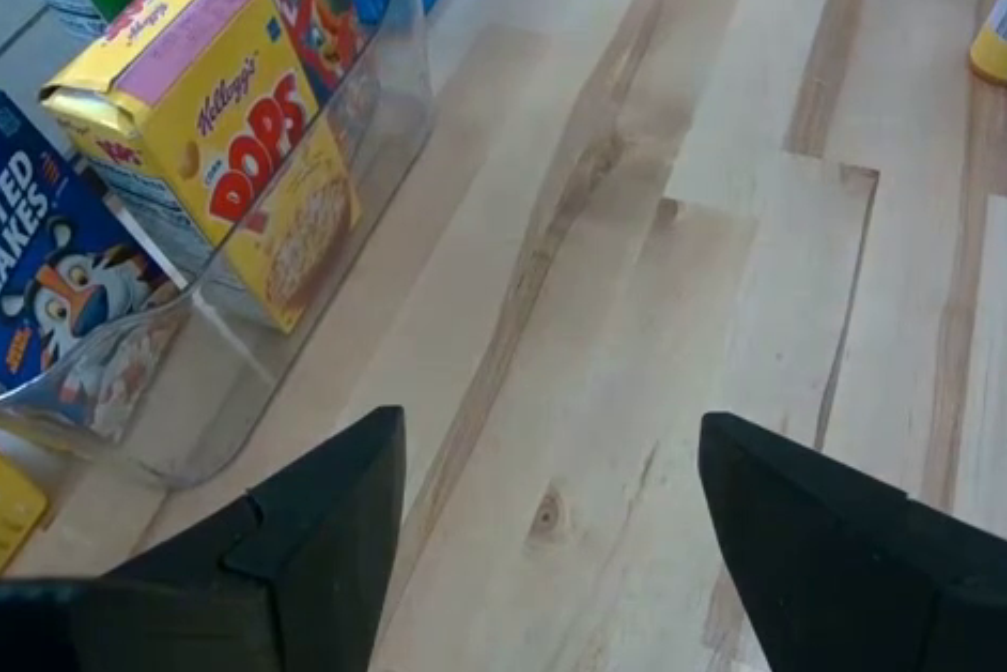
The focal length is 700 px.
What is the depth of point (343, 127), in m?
0.296
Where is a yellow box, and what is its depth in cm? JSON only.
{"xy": [182, 105], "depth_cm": 21.1}
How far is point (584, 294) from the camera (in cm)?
29.6
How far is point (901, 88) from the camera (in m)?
0.333
